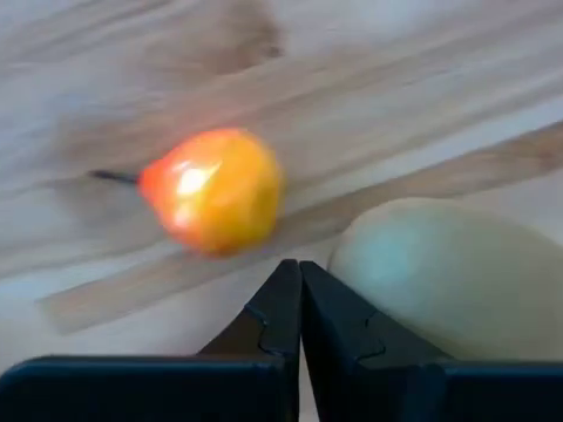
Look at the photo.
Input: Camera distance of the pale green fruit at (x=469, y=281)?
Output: Somewhere near 11.0 cm.
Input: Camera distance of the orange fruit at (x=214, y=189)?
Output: Somewhere near 8.5 cm.
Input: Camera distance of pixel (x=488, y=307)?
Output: Somewhere near 11.2 cm.
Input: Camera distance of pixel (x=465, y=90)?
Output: Somewhere near 11.0 cm.
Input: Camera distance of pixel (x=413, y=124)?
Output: Somewhere near 11.1 cm.
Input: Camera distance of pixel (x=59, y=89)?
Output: Somewhere near 9.2 cm.
